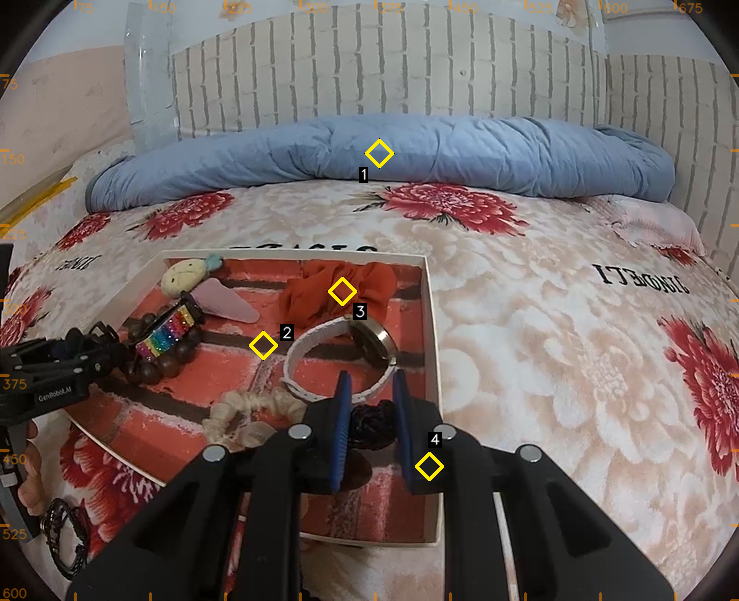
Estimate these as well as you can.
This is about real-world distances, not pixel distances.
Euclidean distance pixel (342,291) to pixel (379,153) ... 47.0 centimetres
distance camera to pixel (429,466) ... 6.6 centimetres
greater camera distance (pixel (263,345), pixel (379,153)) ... pixel (379,153)
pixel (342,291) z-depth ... 21.3 centimetres
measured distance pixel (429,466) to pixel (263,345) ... 18.4 centimetres
